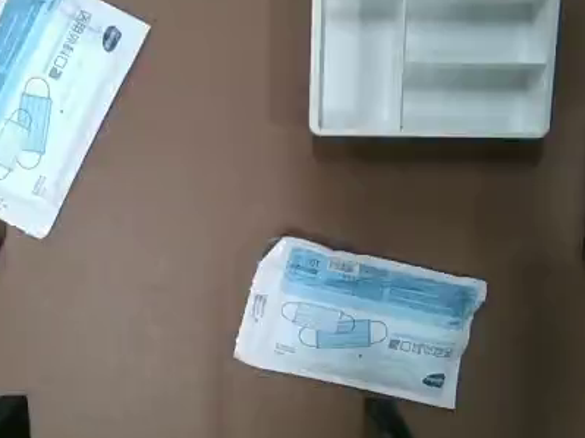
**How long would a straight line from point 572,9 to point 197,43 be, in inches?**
15.0 inches

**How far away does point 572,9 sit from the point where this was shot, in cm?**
60.6 centimeters

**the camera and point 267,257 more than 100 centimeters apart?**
No

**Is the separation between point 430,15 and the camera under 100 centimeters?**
Yes

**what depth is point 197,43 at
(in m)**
0.568 meters

